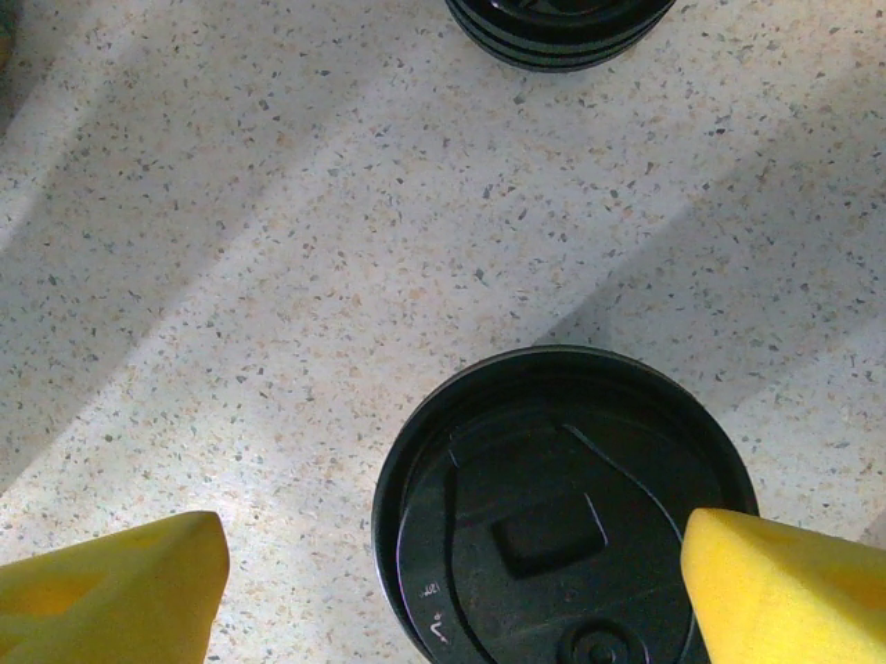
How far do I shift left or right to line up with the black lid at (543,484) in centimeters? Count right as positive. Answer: 1.9
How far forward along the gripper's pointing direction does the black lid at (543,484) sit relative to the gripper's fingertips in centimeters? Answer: 1.9
